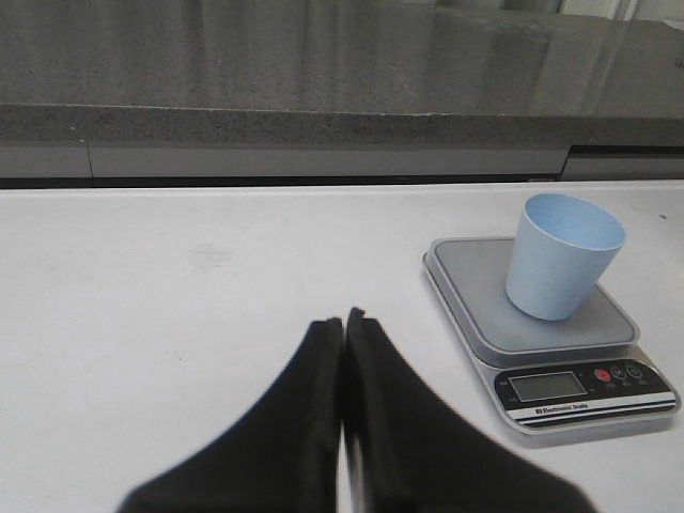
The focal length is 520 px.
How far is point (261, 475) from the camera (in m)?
0.061
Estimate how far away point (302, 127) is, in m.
0.585
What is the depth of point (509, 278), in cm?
44.2
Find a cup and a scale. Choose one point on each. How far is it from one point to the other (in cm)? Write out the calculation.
Cup: at (560, 258), depth ≈ 38.3 cm
Scale: at (546, 332), depth ≈ 41.7 cm
Gap in the image plane ≈ 6.1 cm
Depth gap = 41.7 − 38.3 = 3.4 cm
Distance = √(gap in the image plane² + depth gap²) = √(6.1² + 3.4²) = 7.0 cm
